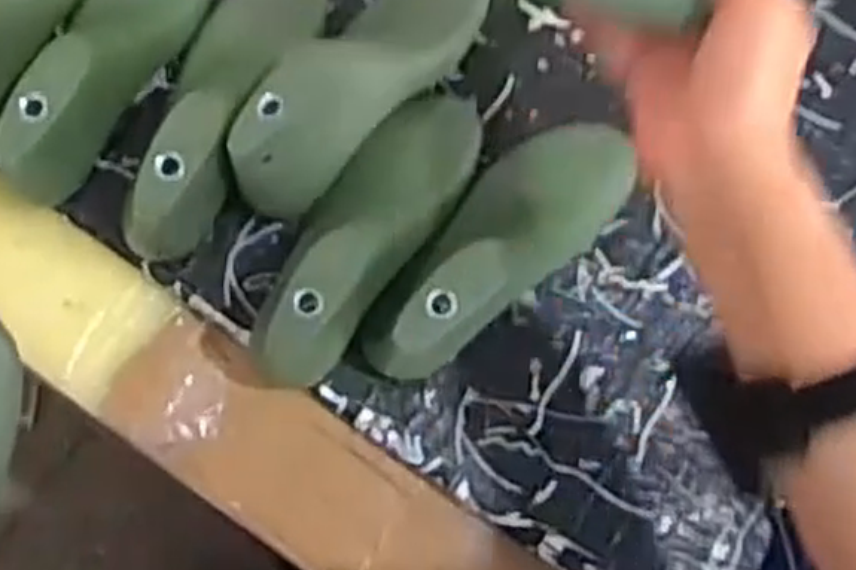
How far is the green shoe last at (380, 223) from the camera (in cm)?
60.3
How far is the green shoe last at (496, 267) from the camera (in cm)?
60.5
